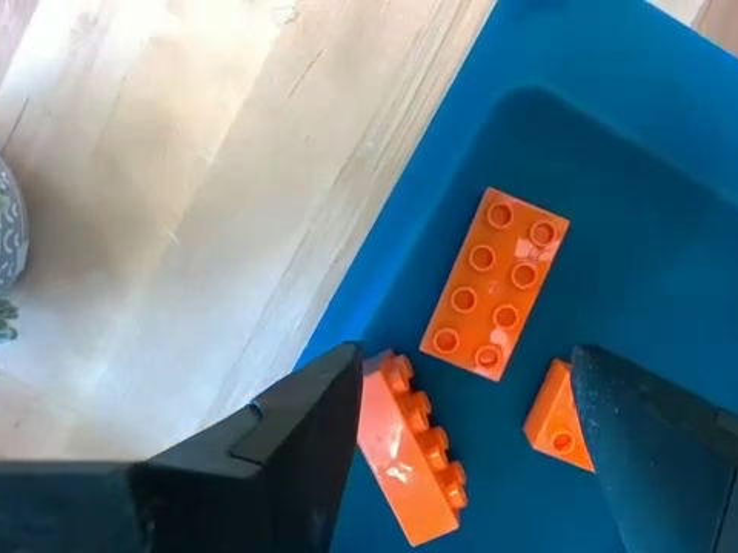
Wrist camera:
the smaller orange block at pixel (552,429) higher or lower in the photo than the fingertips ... lower
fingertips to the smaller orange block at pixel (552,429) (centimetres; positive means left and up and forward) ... (-3.4, -5.8, 5.6)
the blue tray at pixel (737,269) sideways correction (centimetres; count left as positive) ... -11.1
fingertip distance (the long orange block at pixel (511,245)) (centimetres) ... 7.6
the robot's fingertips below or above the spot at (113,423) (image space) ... above
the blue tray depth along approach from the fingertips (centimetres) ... 8.9
